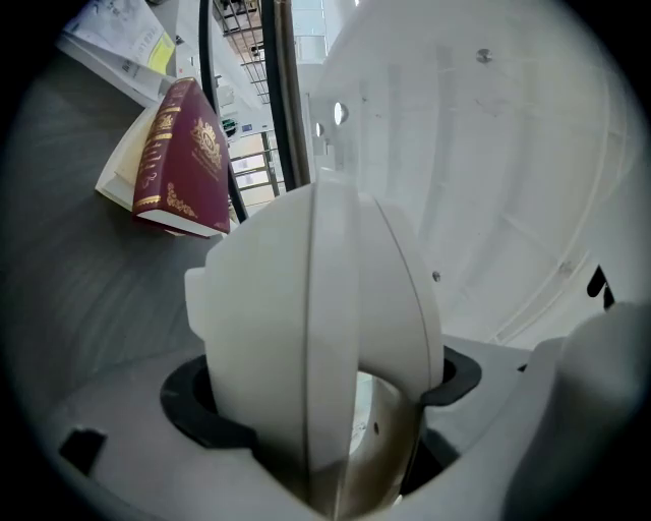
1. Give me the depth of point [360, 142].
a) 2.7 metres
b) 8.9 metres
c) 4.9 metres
c
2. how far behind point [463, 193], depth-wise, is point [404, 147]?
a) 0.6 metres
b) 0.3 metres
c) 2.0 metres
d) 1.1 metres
d
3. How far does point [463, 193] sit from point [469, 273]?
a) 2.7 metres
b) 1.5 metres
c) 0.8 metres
b
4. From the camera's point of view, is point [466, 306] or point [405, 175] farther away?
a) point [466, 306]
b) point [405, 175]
b
